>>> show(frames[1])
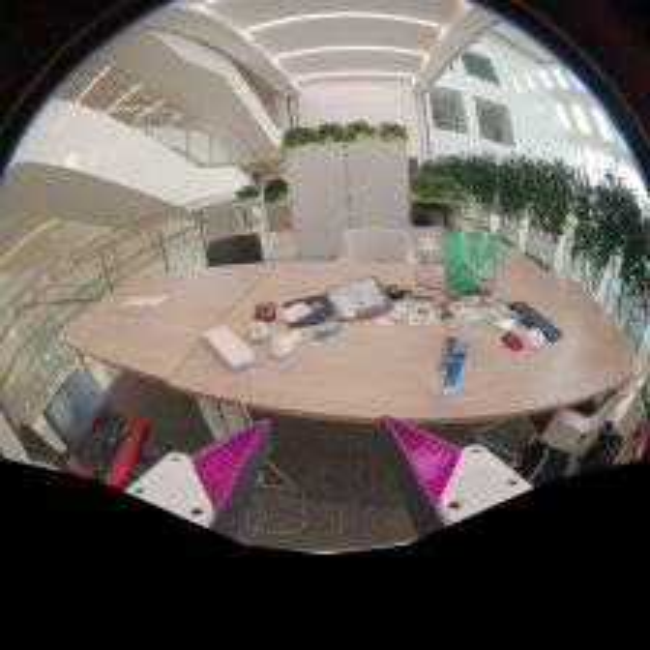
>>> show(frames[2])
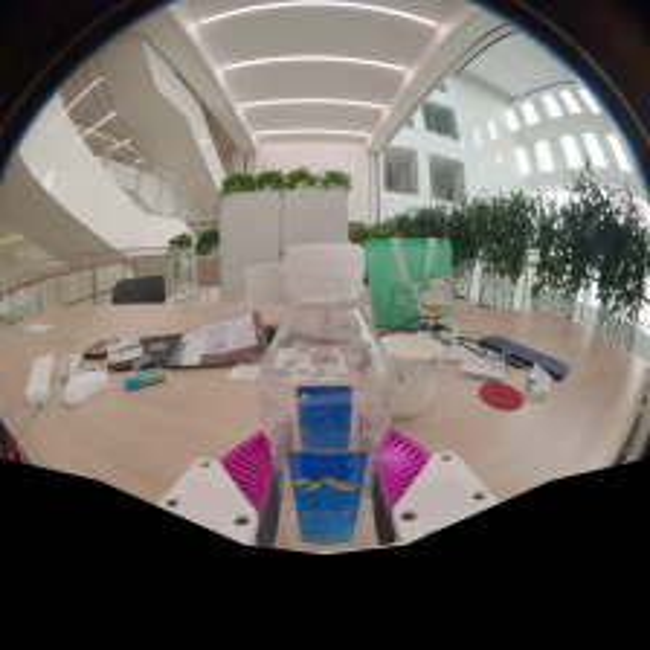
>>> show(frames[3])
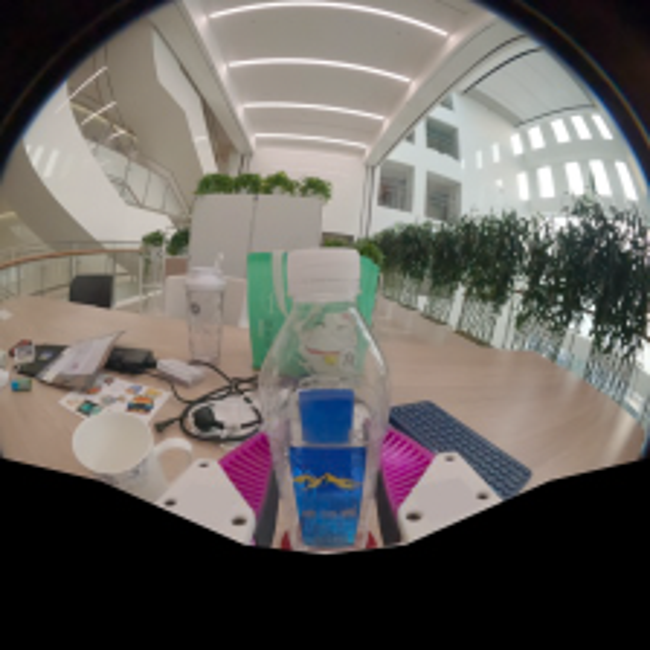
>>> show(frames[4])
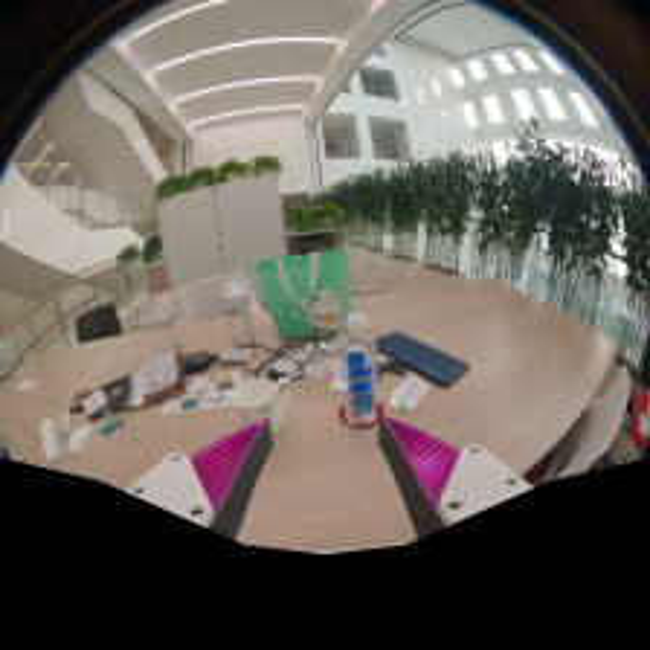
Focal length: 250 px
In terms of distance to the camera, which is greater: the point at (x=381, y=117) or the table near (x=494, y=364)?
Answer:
It's the point at (x=381, y=117).
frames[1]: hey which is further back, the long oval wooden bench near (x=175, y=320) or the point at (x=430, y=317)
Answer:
My answer is the long oval wooden bench near (x=175, y=320).
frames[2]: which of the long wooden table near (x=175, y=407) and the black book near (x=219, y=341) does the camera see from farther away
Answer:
It would be the black book.
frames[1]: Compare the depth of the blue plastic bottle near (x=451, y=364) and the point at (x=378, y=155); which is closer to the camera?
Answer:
Pretty sure it's the blue plastic bottle near (x=451, y=364).
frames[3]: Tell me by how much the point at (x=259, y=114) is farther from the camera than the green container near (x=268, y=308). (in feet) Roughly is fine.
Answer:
Something like 15 feet.
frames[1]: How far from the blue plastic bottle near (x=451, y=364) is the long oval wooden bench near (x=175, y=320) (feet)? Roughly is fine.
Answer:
3 feet or so.
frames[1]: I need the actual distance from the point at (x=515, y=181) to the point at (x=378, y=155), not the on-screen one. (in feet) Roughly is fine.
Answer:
approx 7 feet
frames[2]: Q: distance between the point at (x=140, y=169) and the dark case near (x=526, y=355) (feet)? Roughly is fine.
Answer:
Looks like 18 feet.
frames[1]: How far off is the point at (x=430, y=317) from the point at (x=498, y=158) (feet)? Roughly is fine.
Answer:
Approximately 13 feet.
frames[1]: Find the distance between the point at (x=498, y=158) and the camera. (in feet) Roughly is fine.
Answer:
Somewhere near 9 feet.
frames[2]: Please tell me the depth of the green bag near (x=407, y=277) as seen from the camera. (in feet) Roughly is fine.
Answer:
Roughly 2 feet.
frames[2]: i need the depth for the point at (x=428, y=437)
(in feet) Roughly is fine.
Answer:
Looks like 1 foot.
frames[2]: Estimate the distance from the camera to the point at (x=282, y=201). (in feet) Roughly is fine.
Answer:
9 feet or so.
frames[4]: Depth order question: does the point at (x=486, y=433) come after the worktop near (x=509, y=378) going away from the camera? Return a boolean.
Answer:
False
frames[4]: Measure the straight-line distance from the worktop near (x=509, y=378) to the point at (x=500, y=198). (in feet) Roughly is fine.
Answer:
I'd say 8 feet.
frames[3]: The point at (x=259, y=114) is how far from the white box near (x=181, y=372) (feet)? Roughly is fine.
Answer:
Somewhere around 25 feet.
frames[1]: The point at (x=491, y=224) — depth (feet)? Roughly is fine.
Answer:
About 12 feet.
